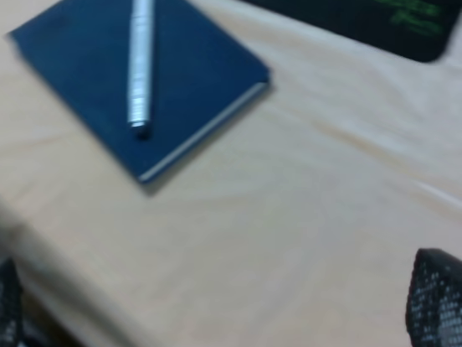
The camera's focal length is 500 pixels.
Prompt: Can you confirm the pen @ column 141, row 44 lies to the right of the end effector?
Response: No

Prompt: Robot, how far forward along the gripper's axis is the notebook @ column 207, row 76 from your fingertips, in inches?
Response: In the gripper's forward direction, the gap from the tips to the notebook @ column 207, row 76 measures 13.3 inches.

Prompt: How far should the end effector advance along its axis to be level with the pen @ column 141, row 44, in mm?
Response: The along-axis distance from the fingertips to the pen @ column 141, row 44 works out to 356 millimeters.

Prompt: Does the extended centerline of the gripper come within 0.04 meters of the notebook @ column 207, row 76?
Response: Yes

